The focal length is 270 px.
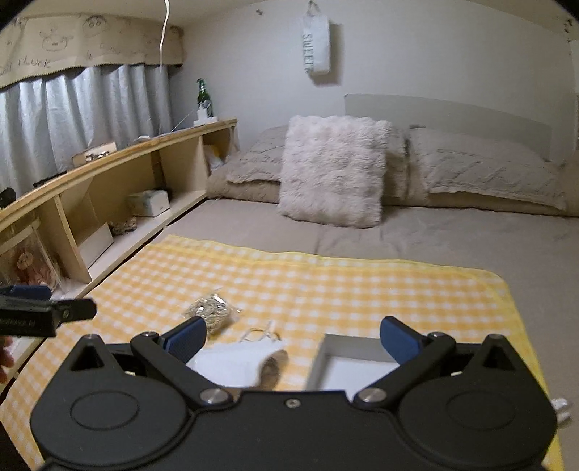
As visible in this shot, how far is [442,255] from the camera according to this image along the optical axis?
655 mm

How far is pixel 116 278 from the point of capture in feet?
2.04

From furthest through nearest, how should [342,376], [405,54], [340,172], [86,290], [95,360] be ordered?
[405,54] → [340,172] → [86,290] → [342,376] → [95,360]

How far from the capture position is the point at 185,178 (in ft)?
3.76

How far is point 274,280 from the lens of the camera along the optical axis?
24.98 inches

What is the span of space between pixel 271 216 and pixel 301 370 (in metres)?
0.64

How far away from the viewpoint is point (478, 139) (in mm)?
942

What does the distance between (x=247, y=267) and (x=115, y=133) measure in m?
0.90

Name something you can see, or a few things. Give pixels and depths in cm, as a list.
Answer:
- white box (356, 362): 40.8 cm

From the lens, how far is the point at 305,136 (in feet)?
2.85

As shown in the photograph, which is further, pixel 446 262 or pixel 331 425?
pixel 446 262

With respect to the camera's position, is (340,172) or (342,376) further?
(340,172)

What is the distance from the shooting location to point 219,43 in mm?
1088

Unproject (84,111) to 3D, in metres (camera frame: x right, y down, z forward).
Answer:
(-0.831, -0.545, 0.703)

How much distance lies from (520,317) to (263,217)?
2.764 feet

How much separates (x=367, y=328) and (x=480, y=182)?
0.77 metres

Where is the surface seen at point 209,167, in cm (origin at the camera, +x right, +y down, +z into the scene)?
(-43.4, -41.6, 125.8)

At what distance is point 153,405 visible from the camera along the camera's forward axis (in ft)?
0.15
